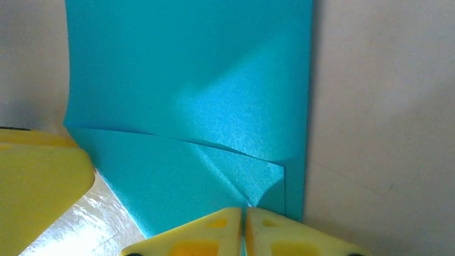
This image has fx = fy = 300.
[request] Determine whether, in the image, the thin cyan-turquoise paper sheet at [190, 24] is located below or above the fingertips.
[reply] above
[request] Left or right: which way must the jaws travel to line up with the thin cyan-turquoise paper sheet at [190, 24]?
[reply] left
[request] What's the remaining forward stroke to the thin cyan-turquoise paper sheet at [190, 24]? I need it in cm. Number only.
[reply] 2.1
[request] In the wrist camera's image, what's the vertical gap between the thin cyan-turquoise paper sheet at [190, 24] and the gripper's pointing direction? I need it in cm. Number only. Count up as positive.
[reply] 5.7
